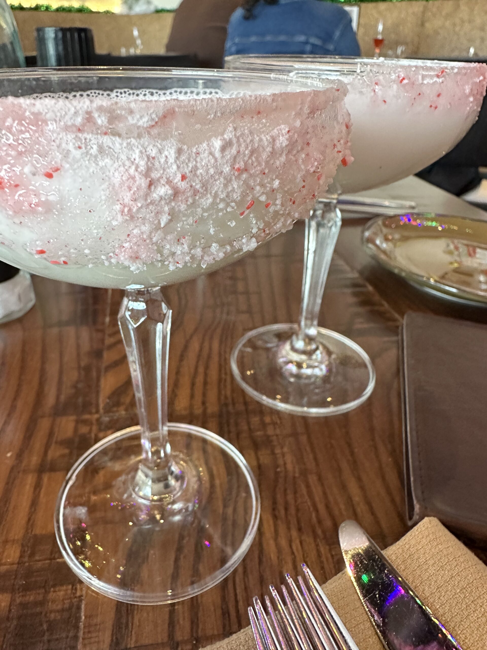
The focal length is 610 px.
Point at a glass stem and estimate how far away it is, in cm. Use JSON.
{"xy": [149, 389], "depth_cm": 20.7}
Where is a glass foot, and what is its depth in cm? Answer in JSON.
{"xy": [158, 528], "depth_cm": 20.8}
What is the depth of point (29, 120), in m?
0.122
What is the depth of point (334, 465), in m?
0.214
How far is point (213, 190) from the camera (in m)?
0.133
